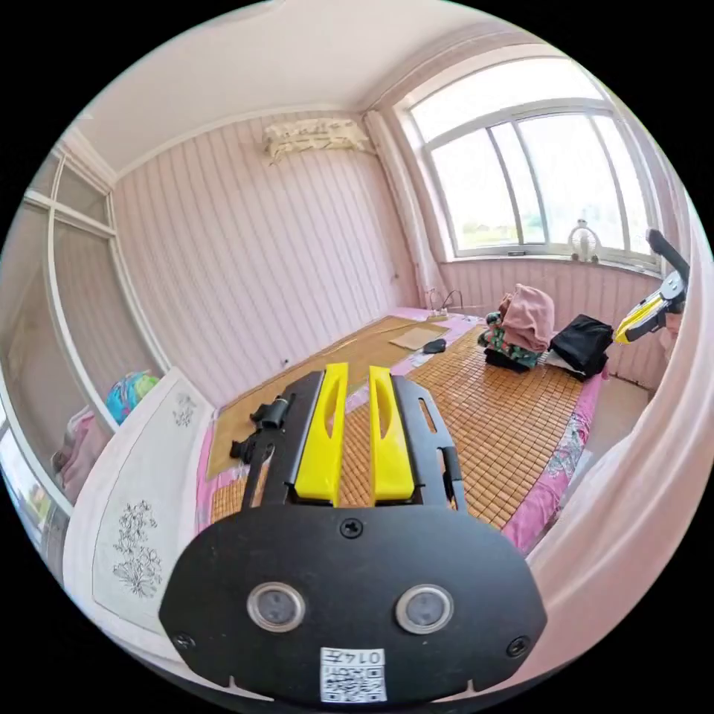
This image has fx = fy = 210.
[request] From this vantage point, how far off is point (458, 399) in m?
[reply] The estimated depth of point (458, 399) from the camera is 0.80 m.
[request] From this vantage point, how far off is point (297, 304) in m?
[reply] The estimated depth of point (297, 304) from the camera is 1.73 m.
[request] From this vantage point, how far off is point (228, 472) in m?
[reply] The estimated depth of point (228, 472) from the camera is 0.81 m.
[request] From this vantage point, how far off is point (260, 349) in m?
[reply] The estimated depth of point (260, 349) from the camera is 1.66 m.
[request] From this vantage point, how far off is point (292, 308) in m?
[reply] The estimated depth of point (292, 308) from the camera is 1.72 m.
